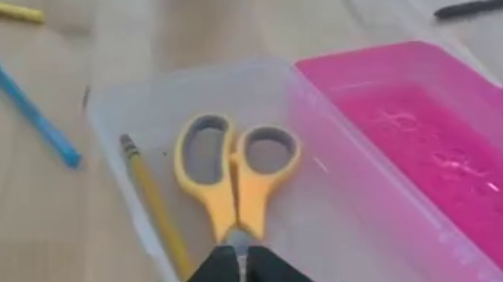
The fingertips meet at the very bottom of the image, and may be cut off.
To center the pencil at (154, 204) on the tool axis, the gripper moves 34mm left and 48mm down.
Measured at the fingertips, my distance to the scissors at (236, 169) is 180mm.
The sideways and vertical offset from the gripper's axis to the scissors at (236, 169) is 12mm right and 35mm down.
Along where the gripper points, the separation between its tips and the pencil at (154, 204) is 154mm.
